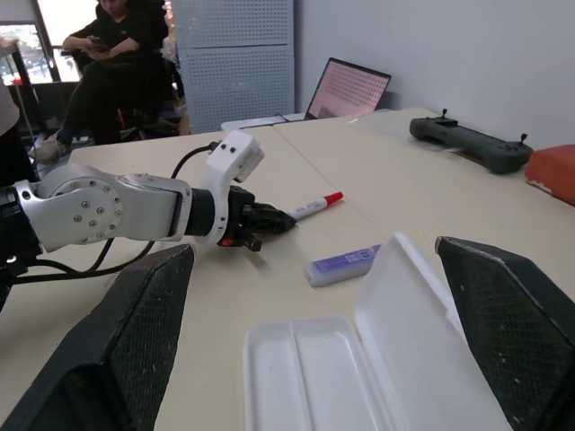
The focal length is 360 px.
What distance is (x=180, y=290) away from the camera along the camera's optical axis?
9.0 cm

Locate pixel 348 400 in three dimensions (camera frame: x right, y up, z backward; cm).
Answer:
(4.6, -13.0, -24.4)

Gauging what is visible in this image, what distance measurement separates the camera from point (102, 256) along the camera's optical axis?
36.0 cm

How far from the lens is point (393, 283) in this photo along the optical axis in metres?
0.242

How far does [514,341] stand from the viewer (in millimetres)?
69

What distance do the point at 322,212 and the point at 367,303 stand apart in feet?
0.684

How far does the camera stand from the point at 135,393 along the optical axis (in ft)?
0.208

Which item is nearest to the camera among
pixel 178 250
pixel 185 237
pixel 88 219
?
pixel 178 250

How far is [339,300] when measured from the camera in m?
0.332

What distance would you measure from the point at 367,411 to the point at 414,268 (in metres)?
0.104

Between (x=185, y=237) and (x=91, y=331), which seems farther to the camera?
(x=185, y=237)

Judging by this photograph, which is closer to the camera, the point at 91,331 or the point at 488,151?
the point at 91,331

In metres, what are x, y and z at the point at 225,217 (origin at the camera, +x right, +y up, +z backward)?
(-0.055, -0.003, -0.348)

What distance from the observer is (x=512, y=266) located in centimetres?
7.3

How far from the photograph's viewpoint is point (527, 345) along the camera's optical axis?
2.58 inches

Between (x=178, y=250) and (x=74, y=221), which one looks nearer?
(x=178, y=250)

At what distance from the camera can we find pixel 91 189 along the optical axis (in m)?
0.264

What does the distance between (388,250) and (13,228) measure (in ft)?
0.882

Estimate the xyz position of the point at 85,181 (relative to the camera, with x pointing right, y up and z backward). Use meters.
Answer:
(-0.148, 0.025, -0.263)

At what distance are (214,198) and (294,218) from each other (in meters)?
0.120

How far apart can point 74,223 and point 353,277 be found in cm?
25.5

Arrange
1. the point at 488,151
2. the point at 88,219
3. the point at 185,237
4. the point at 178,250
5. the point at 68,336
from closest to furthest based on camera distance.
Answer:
the point at 68,336 < the point at 178,250 < the point at 88,219 < the point at 185,237 < the point at 488,151

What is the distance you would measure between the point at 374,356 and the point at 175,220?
0.202 metres
